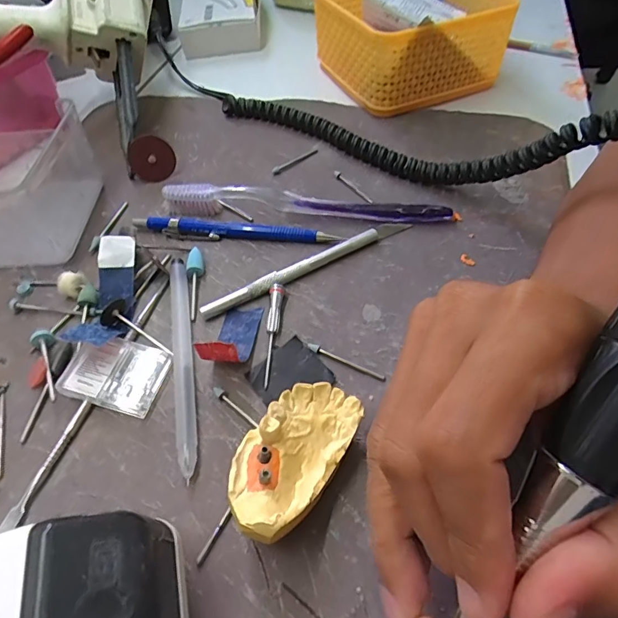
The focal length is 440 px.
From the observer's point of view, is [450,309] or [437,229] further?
[437,229]

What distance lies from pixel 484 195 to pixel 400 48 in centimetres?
12.6

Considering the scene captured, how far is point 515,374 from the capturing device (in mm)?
104

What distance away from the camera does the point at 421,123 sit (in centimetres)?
34.1

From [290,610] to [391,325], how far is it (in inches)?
5.24

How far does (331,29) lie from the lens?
1.172 ft

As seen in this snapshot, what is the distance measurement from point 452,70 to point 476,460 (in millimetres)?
336

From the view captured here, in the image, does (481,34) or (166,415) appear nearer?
(166,415)

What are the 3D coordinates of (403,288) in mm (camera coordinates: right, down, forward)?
(54, -12, 249)

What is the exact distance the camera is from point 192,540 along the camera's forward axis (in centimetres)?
18.1

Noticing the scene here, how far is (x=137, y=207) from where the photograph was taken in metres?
0.31

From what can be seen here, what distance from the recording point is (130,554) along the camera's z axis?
13.2cm

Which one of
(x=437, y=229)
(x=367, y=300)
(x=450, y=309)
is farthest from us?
(x=437, y=229)

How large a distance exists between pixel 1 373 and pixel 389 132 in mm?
300

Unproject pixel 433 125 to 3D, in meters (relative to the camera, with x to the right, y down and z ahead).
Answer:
(0.100, -0.147, 0.339)

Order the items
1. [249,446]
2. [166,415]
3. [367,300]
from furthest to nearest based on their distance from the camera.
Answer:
1. [367,300]
2. [166,415]
3. [249,446]

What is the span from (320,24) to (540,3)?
341 millimetres

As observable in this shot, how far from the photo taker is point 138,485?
0.646ft

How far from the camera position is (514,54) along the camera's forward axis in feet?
1.35

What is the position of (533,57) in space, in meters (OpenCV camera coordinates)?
(0.215, -0.242, 0.401)

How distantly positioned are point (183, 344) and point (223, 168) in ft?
0.52

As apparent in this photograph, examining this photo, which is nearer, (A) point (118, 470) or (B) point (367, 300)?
(A) point (118, 470)

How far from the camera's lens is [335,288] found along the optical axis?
25.1cm
